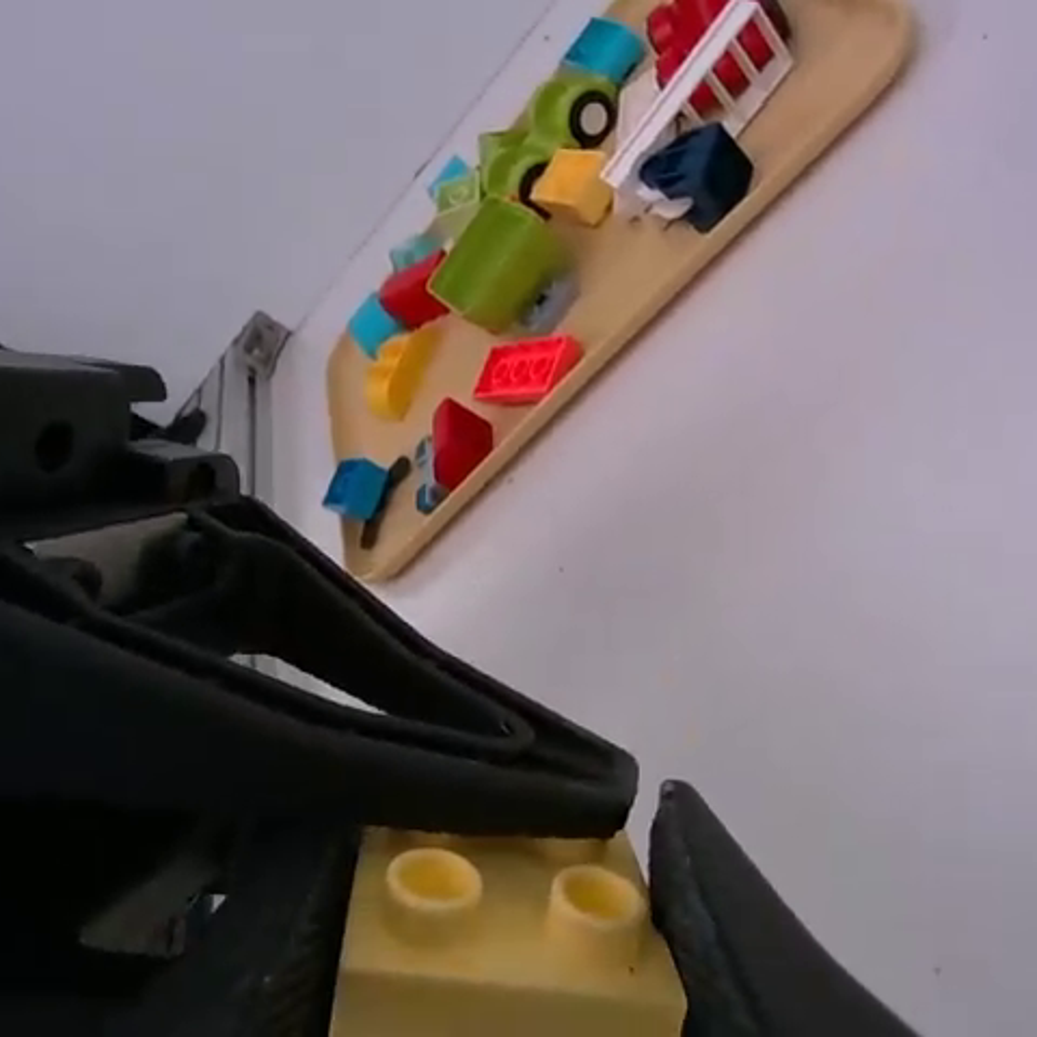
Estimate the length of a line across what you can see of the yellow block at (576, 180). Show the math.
Physical span ≈ 3.8 cm
Edge pixels: (566, 216), (586, 150)
Span in the image = √((586 - 566)² + (216 - 150)²) = 69 px
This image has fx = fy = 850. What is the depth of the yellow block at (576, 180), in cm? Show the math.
Distance = focal length × physical span / span in the image = 850 × 3.8 / 69 = 46.8 cm
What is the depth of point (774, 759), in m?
0.266
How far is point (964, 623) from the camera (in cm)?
23.9
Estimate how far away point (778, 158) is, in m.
0.373
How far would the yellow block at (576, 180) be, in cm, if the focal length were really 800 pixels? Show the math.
Distance = focal length × physical span / span in the image = 800 × 3.8 / 69 = 44.1 cm
